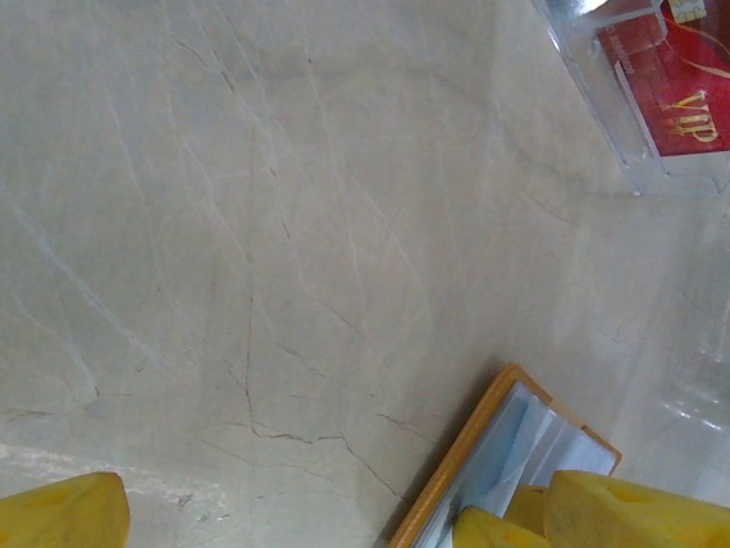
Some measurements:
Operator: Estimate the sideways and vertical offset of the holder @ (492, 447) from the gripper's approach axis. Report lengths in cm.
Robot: In the tool frame, pointing the fingers straight at the holder @ (492, 447) calls for a shift of 6.8 centimetres right and 7.3 centimetres down.
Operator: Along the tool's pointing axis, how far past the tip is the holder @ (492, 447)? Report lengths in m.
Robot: Depth-wise, along the approach, the holder @ (492, 447) lies in front of the fingers by 0.096 metres.
